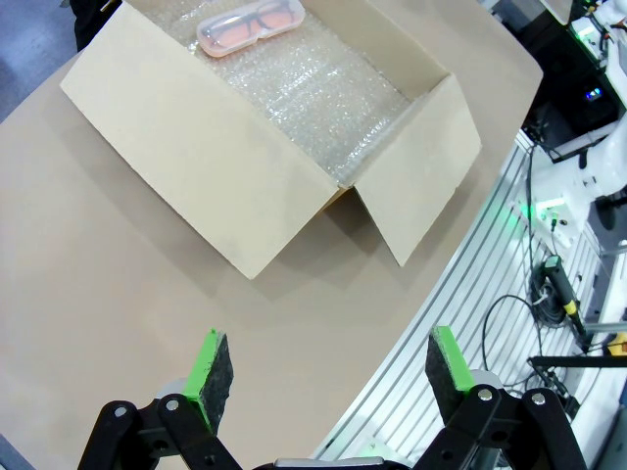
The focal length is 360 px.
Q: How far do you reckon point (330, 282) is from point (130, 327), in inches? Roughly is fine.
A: 9 inches
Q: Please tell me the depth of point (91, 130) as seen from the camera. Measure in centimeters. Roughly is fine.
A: 37 centimeters
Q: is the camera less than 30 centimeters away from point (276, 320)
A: No
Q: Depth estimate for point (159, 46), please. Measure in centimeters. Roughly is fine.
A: 32 centimeters
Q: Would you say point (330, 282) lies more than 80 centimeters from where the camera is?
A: No
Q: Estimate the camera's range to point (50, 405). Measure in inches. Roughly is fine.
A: 12 inches
